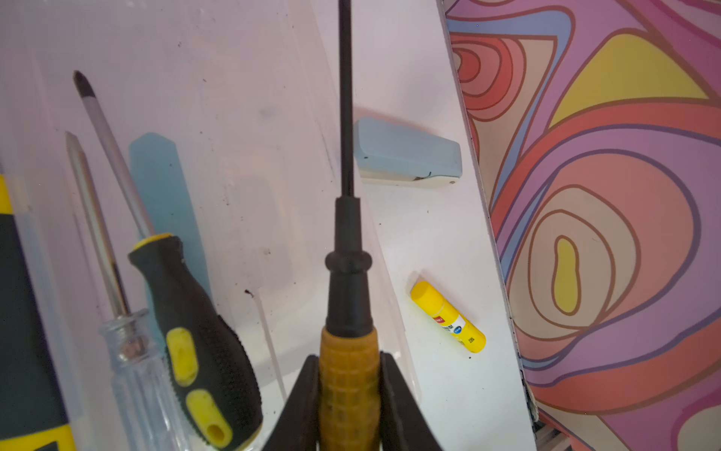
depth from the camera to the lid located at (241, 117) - 24.2 cm
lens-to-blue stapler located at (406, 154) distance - 23.7 cm
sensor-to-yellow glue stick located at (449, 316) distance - 27.1 cm
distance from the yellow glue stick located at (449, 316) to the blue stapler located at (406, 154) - 16.7 cm
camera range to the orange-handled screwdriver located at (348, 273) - 8.1 cm
